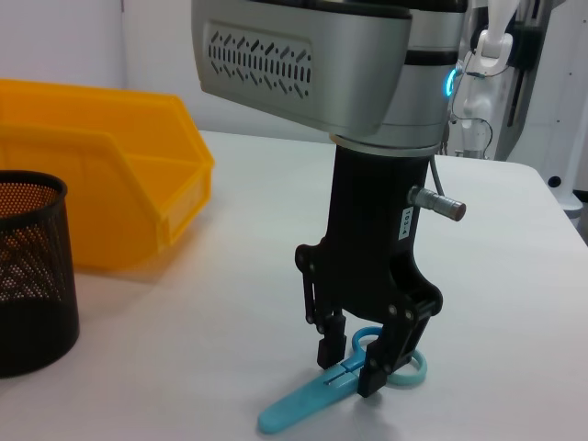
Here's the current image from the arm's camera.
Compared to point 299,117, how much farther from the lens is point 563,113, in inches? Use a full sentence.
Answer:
Depth-wise, point 563,113 exceeds point 299,117 by 67.2 inches.
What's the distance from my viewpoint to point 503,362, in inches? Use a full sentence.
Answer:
The z-distance from the camera to point 503,362 is 15.1 inches.
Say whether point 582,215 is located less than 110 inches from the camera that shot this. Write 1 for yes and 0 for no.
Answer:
1
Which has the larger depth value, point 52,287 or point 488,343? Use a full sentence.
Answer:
Out of point 52,287 and point 488,343, the one further from the camera is point 488,343.
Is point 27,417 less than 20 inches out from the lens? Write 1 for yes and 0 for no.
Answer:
1
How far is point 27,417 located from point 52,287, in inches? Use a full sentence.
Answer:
A string stretched from point 27,417 to point 52,287 would measure 2.9 inches.
